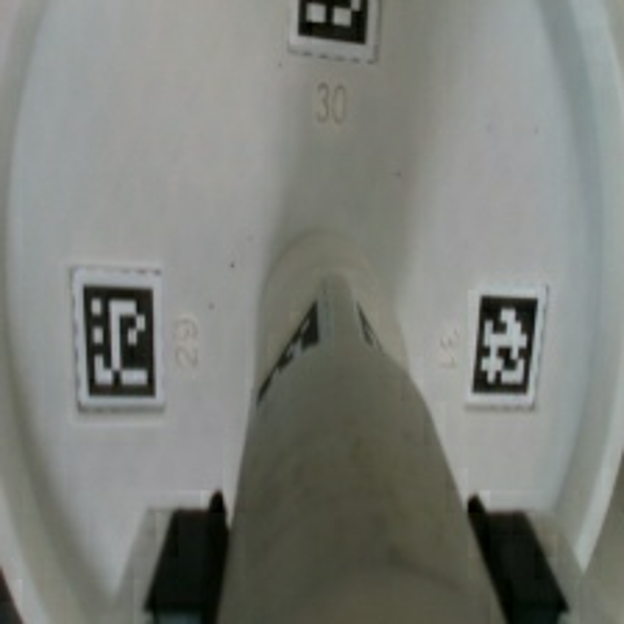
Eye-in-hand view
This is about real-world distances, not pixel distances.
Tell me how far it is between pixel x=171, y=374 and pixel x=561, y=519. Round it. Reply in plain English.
14 cm or so.
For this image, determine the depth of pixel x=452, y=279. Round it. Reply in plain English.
About 15 cm.
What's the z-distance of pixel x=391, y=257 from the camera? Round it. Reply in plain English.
14 cm from the camera.
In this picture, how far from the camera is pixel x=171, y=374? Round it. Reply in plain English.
The camera is 14 cm from pixel x=171, y=374.
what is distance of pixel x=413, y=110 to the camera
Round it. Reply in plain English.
13 cm from the camera.
